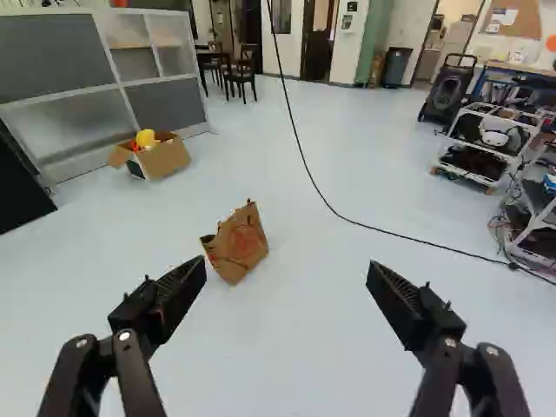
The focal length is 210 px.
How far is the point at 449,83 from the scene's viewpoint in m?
2.942

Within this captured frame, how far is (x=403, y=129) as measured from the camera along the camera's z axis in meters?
3.262

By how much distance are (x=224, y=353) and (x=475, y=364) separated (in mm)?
1047

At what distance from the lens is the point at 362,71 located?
5.757 m

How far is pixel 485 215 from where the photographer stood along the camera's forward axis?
1651 millimetres

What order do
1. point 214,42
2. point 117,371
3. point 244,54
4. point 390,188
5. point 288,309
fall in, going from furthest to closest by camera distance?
point 214,42
point 244,54
point 390,188
point 288,309
point 117,371

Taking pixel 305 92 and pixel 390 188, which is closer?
pixel 390 188

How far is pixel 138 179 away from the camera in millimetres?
2041

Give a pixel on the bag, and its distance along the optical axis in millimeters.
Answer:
(237, 244), 1137 millimeters

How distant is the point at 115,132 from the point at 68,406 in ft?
9.613

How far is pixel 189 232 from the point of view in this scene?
149.0cm

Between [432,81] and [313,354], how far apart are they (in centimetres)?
793.0

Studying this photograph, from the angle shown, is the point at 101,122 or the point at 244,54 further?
the point at 244,54

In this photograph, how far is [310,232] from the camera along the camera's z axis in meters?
1.509

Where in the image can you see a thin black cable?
(373, 228)

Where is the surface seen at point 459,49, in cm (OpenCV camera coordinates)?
(436.7, -420.3, 510.9)

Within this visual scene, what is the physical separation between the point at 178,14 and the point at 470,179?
11.281ft

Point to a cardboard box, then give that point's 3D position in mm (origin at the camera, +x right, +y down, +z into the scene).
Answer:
[155,158], at (-1213, -536, 1935)

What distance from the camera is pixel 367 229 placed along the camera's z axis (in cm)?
153.1

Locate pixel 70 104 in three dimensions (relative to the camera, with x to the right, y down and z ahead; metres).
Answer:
(-1.960, -1.013, 1.844)
